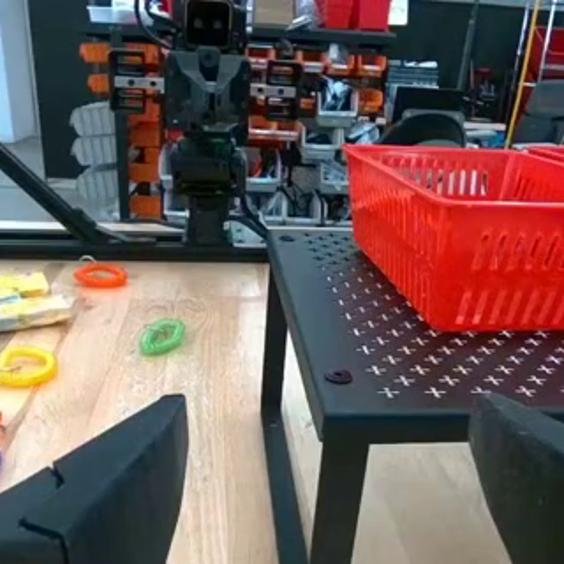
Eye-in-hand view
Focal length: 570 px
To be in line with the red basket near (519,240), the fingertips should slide 7.9 cm to the right.
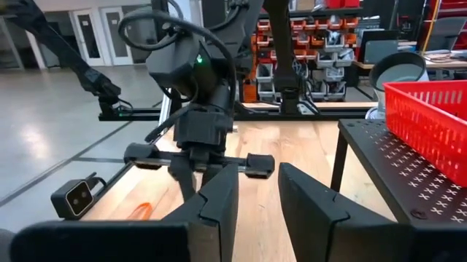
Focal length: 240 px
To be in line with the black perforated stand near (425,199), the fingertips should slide 13.8 cm to the right.
